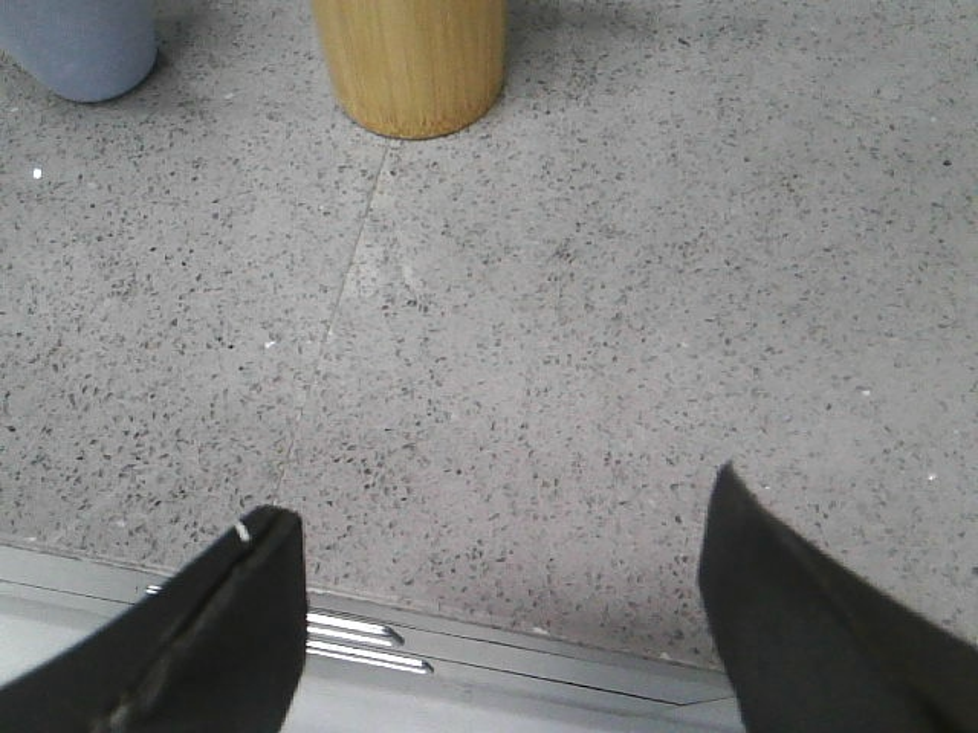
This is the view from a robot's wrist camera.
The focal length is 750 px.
the taller bamboo holder located at <416, 64> up/down offset (gripper frame) ... Up: 2.8 inches
fingertip-to-taller bamboo holder located at <416, 64> lateral offset ... Left: 1.2 inches
forward end effector travel left to the taller bamboo holder located at <416, 64> ... 8.6 inches
